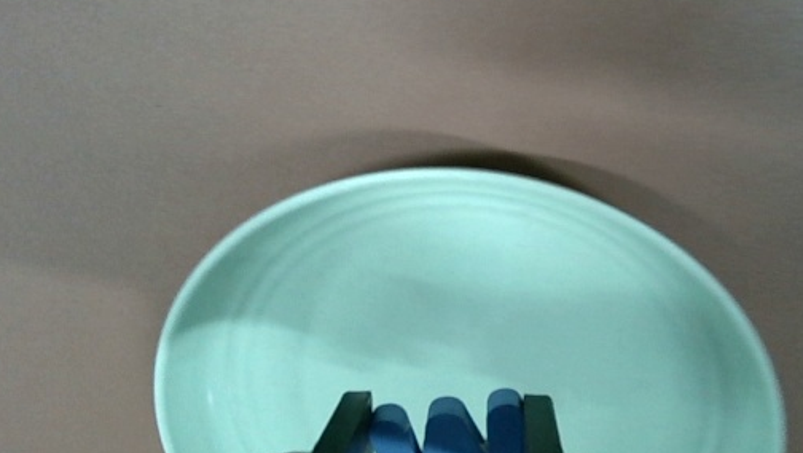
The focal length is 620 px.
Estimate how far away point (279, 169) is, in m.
0.190
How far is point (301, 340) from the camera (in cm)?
21.2
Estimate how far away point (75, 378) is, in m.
0.233
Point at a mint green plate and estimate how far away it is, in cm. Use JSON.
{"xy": [413, 286], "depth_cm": 20.0}
